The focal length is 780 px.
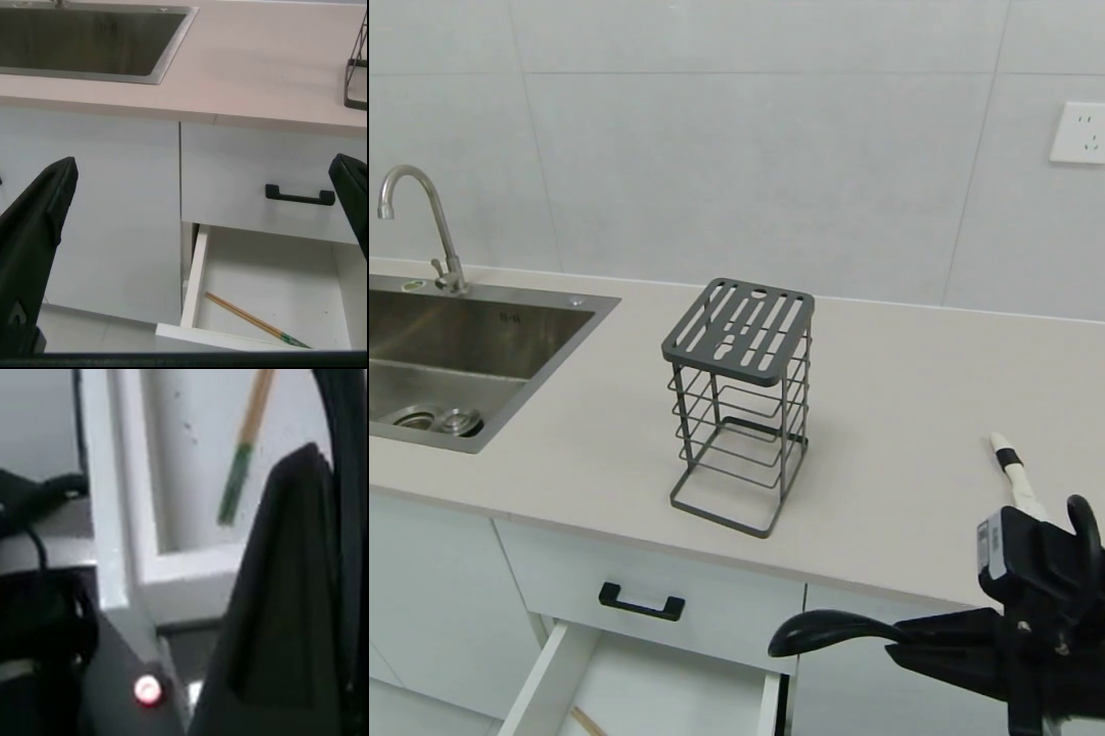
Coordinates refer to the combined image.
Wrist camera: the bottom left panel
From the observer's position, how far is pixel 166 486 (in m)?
0.678

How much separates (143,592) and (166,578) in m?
0.026

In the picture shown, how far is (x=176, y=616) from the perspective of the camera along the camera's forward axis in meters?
0.608

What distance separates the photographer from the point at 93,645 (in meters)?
0.799

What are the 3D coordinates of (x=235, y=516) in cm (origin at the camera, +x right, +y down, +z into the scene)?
(4.5, -3.0, 66.0)

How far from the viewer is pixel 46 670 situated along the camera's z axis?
2.687 feet

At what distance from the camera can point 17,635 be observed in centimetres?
82.1

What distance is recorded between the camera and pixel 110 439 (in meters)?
0.500

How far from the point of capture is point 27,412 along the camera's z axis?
1126mm

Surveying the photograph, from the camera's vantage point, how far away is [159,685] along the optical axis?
75.6 centimetres

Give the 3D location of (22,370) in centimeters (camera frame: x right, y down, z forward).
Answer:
(-23.2, -26.7, 114.6)

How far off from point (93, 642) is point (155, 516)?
310 mm

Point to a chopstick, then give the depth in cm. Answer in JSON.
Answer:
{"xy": [251, 422], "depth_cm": 67.0}
